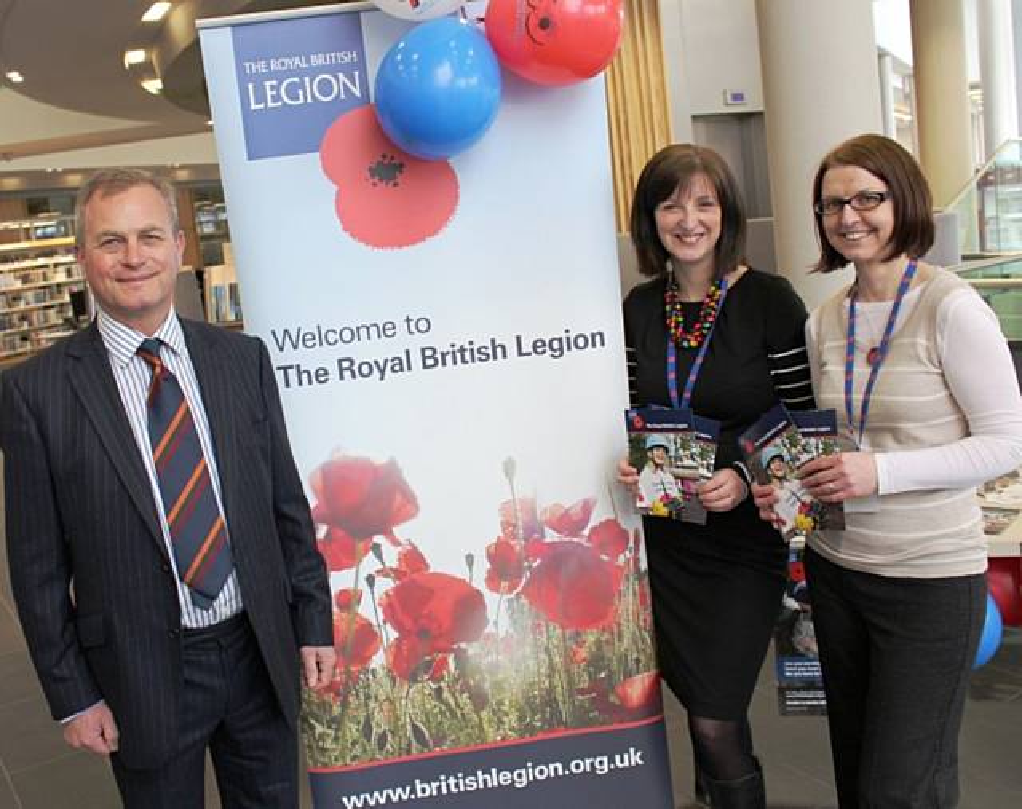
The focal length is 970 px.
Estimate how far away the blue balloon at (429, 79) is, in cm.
200.2
